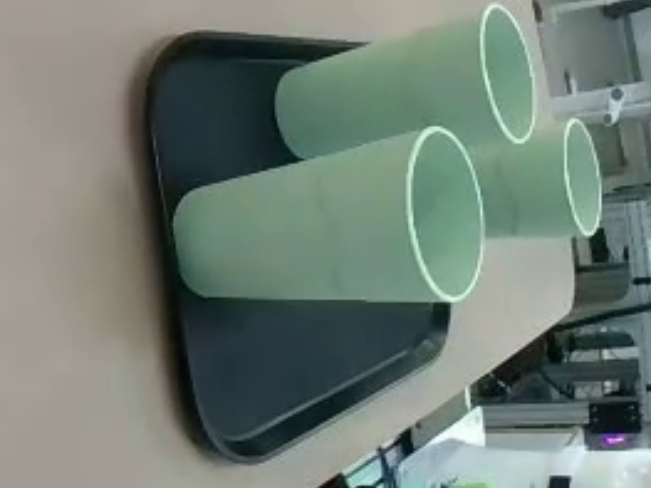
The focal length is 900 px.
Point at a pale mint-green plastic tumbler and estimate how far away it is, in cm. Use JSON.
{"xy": [375, 221], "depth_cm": 40.9}
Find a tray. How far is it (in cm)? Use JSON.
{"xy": [271, 370], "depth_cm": 56.7}
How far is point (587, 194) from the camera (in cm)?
64.6
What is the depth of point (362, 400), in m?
0.626
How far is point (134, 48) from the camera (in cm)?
50.8
